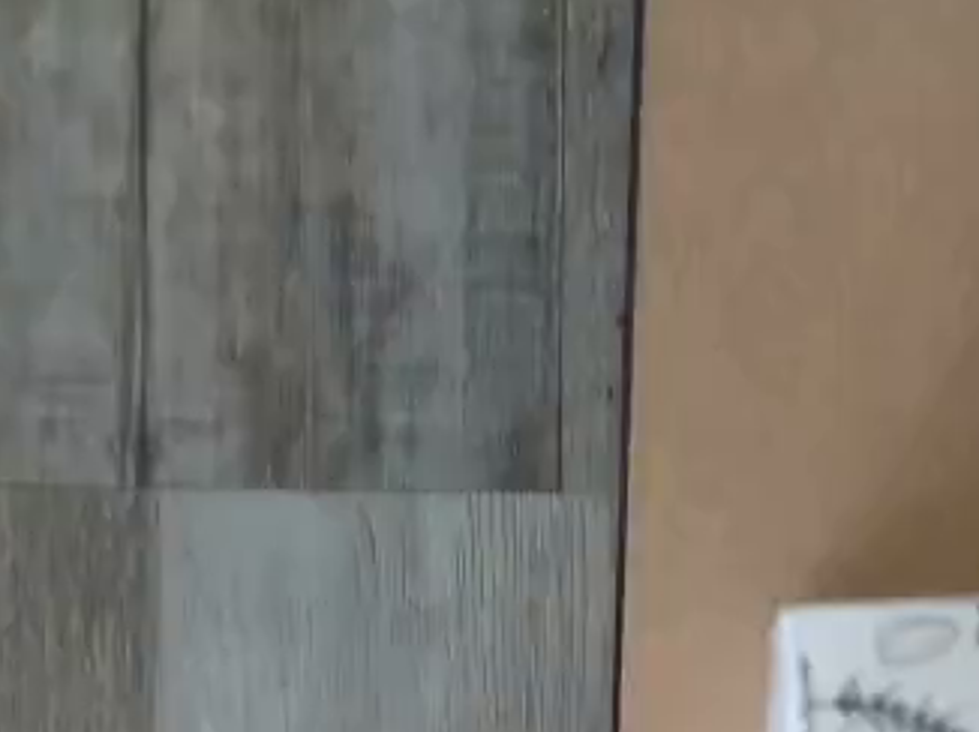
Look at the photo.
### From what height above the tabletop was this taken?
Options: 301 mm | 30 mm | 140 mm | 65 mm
301 mm

